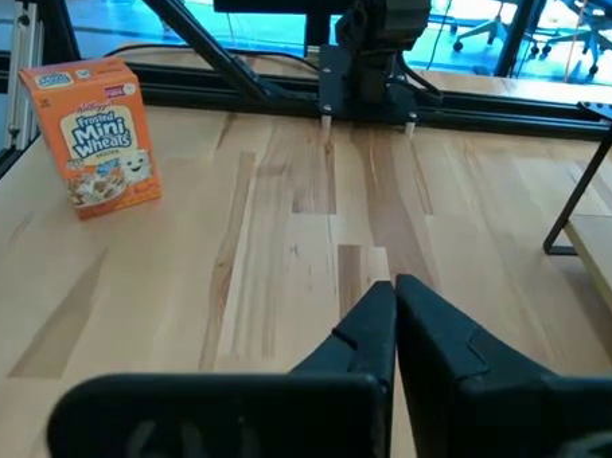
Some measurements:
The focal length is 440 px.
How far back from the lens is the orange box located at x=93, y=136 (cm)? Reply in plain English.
The orange box located at x=93, y=136 has a depth from the camera of 34.1 cm.
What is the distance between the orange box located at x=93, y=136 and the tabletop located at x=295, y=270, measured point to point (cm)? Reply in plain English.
distance from the orange box located at x=93, y=136 to the tabletop located at x=295, y=270 is roughly 19.2 cm
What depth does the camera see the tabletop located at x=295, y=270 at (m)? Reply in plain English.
The camera is separated from the tabletop located at x=295, y=270 by 0.368 m.
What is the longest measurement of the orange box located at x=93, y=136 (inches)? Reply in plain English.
The longest side of the orange box located at x=93, y=136 is approximately 4.9 in.
